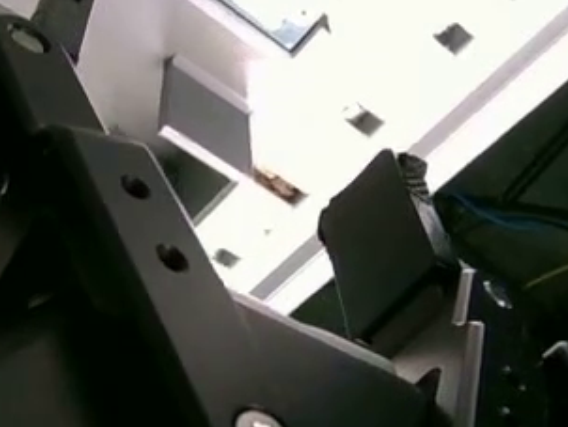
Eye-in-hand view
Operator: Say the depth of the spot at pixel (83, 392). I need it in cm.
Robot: 7 centimetres from the camera.
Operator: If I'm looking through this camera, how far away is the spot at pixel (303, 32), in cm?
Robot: 23 centimetres from the camera.
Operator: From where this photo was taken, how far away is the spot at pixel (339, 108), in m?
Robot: Depth: 0.27 metres.
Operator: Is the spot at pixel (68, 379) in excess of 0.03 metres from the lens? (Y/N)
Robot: Y
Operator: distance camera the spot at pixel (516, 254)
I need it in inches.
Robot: That's 55 inches.
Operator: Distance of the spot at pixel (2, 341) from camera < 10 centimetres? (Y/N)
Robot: Y
